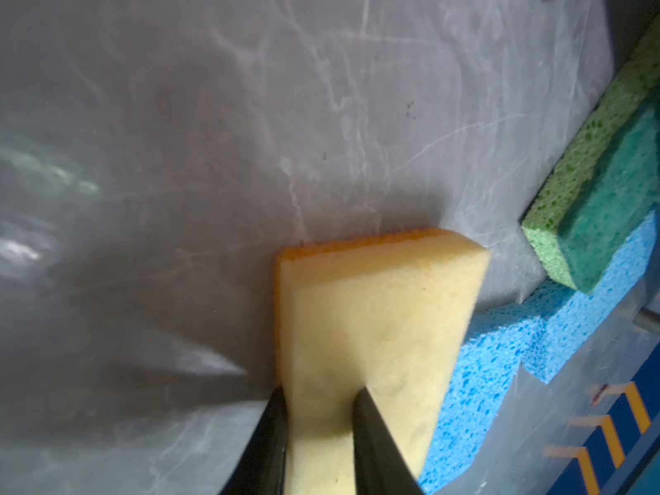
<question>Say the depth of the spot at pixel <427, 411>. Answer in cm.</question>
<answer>11.1</answer>
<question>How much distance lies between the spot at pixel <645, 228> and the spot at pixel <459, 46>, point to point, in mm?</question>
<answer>199</answer>
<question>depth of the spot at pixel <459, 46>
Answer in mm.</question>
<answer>84</answer>
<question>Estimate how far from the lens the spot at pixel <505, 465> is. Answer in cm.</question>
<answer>31.8</answer>
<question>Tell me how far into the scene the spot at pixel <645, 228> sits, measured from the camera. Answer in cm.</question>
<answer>18.7</answer>
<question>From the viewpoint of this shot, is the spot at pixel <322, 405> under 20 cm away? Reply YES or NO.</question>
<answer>YES</answer>
